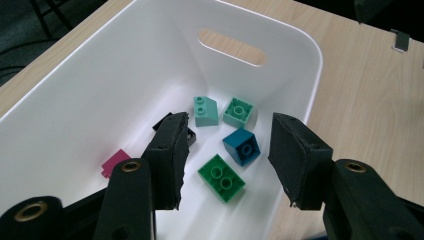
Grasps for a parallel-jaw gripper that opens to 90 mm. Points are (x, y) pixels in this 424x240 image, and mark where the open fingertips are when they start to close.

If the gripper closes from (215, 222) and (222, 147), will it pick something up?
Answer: No

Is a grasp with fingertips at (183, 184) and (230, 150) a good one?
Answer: No

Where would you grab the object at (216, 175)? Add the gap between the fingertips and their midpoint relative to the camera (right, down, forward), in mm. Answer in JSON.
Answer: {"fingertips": [[200, 161], [240, 202]], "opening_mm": 68, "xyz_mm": [10, 74, 263]}

